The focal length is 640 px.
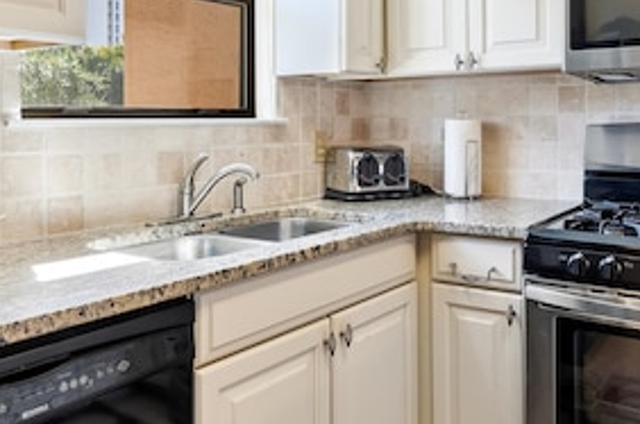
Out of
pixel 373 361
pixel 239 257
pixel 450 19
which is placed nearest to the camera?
pixel 239 257

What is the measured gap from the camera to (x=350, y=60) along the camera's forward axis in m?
2.34

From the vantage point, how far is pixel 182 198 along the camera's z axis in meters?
2.14

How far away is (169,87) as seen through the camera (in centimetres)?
225

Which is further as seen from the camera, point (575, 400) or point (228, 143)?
point (228, 143)

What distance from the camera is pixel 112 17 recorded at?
2.08 metres

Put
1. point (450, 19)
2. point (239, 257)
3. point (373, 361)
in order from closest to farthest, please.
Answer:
point (239, 257)
point (373, 361)
point (450, 19)

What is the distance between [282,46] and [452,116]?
0.76 meters

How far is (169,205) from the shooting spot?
2133 mm

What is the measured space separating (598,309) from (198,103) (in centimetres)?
152

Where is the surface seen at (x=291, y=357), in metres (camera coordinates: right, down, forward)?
(-0.06, 0.35, 1.64)

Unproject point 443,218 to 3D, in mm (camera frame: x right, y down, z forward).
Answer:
(405, 17, 2021)

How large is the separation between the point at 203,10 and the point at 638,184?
5.56 ft

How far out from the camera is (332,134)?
2733 mm

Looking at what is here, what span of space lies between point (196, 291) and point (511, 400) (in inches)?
42.9

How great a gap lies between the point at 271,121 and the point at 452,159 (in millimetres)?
717

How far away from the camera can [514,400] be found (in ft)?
6.37

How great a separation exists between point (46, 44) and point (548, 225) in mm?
1416

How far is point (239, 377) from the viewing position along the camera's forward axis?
4.96ft

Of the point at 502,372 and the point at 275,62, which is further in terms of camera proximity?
the point at 275,62

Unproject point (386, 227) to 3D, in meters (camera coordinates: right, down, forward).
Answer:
(0.21, 0.04, 1.88)

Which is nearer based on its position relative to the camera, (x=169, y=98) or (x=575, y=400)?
(x=575, y=400)

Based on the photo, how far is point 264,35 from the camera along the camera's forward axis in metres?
2.51
